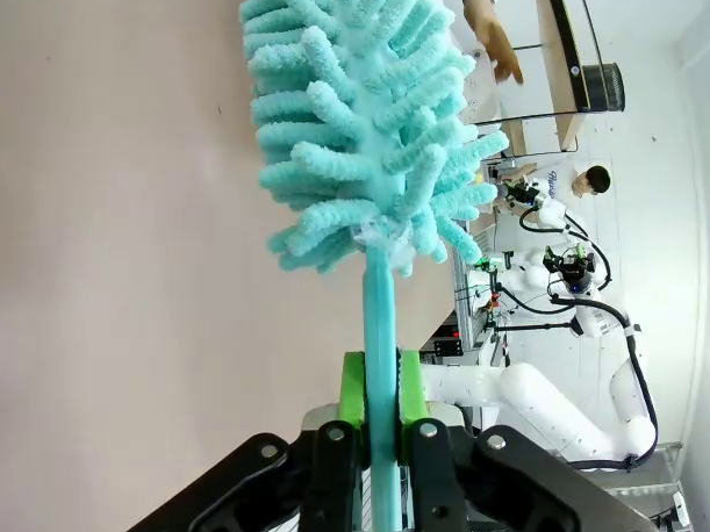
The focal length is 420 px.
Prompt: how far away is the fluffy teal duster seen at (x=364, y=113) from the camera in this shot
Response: about 11.2 cm

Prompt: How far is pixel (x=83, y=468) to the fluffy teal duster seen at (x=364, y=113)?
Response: about 29.8 cm

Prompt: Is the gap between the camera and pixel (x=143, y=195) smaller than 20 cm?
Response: no

